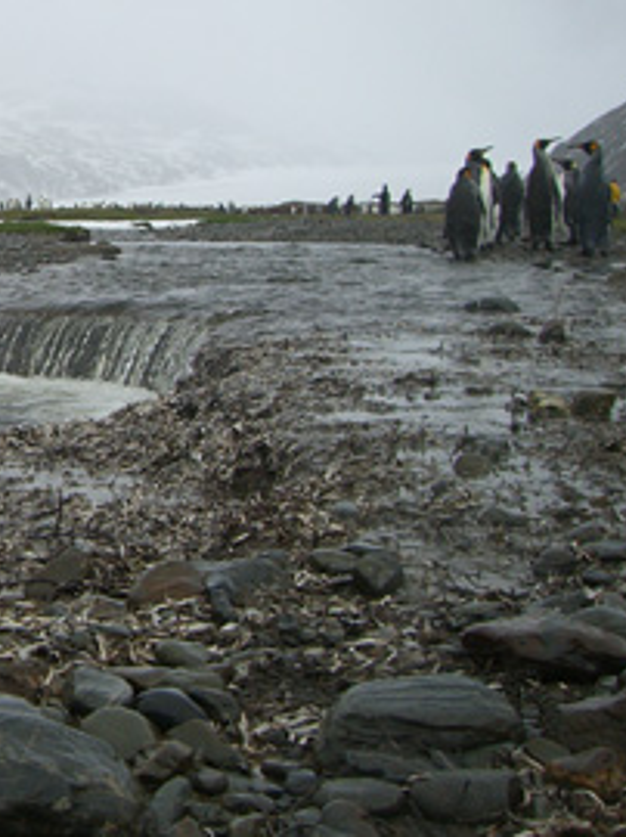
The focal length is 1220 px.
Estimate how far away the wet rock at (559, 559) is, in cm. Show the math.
Edges: (532, 564), (580, 560)
True size ≈ 7.1 cm
Size in pixels = sqrt((580 - 532)^2 + (564 - 560)^2) = 48 px
Distance from the camera = focal length * true size / size in pixels = 1220 * 7.1 / 48 = 180.5 cm
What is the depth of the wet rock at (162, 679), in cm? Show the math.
Edges: (116, 674), (220, 676)
True size ≈ 12.9 cm
Size in pixels = sqrt((220 - 116)^2 + (676 - 674)^2) = 104 px
Distance from the camera = focal length * true size / size in pixels = 1220 * 12.9 / 104 = 151.3 cm
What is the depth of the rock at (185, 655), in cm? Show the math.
Edges: (152, 651), (210, 655)
True size ≈ 7.9 cm
Size in pixels = sqrt((210 - 152)^2 + (655 - 651)^2) = 58 px
Distance from the camera = focal length * true size / size in pixels = 1220 * 7.9 / 58 = 166.2 cm
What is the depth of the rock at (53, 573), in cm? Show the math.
Edges: (83, 549), (33, 599)
True size ≈ 11.0 cm
Size in pixels = sqrt((83 - 33)^2 + (599 - 549)^2) = 71 px
Distance from the camera = focal length * true size / size in pixels = 1220 * 11.0 / 71 = 189.0 cm
